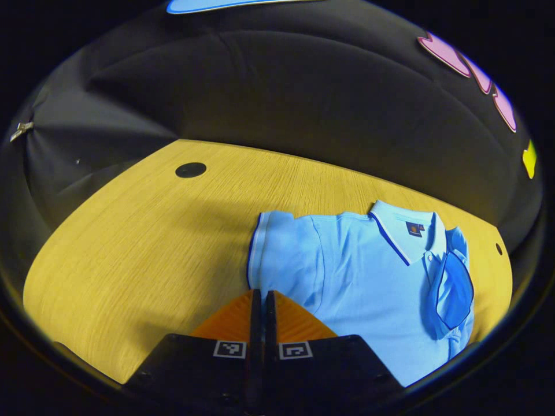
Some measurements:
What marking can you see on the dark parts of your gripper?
There are square black-and-white markers on them.

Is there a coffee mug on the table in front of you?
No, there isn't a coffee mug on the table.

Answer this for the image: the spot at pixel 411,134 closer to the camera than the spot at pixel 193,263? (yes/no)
no

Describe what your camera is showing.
A light blue polo shirt lies on a wood-grain table in front of a dark fabric backdrop, with my gripper's orange-tipped fingers in the foreground.

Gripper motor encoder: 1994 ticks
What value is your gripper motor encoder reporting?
1994 ticks

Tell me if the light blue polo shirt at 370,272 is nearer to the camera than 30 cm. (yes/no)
yes

